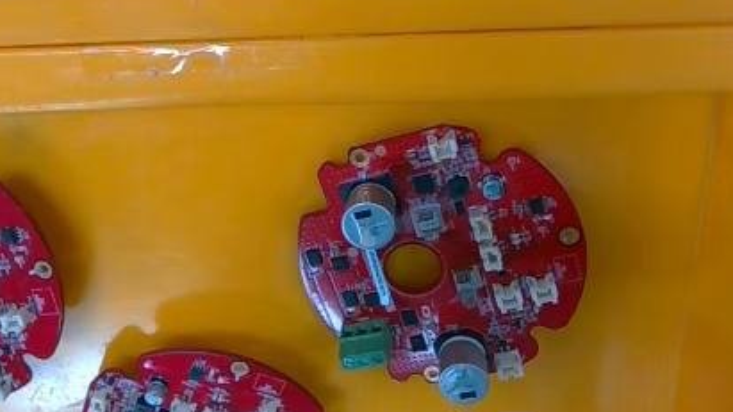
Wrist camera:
1. Give an estimate of the overall length of the capacitor near (464, 370). Answer in cm. Roughly is fine.
2
2. Could you tell me whether the capacitor near (464, 370) would fit into a gap 3.1 centimetres wide? Yes or no?
yes
